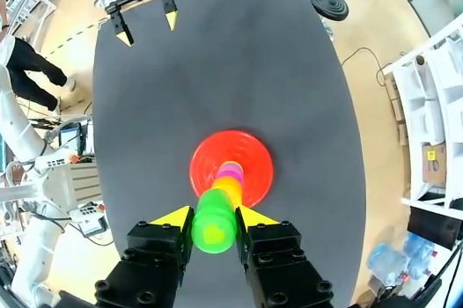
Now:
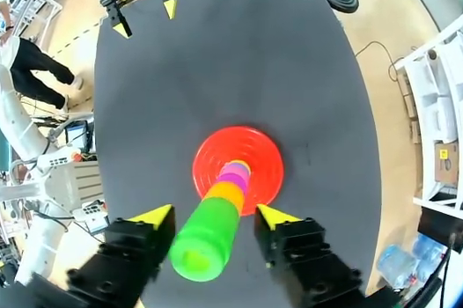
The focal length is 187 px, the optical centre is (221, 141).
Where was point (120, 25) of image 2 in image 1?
[123, 33]
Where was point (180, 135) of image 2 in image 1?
[176, 138]
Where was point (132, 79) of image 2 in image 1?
[130, 84]
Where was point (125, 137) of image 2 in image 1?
[123, 140]
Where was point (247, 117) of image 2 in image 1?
[240, 122]
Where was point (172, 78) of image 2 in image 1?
[170, 85]
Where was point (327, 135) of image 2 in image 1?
[314, 138]
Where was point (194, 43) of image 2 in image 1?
[191, 51]
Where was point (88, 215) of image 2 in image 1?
[84, 215]
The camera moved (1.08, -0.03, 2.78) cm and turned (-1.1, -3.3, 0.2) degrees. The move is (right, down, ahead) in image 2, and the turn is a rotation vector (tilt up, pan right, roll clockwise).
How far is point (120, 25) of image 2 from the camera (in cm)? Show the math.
Match in image 1: (123, 33)
Lens distortion: too large to triangulate
Depth ≈ 25.3 cm
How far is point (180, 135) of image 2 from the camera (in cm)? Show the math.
Match in image 1: (176, 138)
Lens distortion: small
Corrected for the turn = (176, 138) rotated by (1.1, 3.3, -0.2) degrees = (187, 135)
Disparity in x = 187 − 180 = 7 px, too small to triangulate
Depth ≈ 37.6 cm
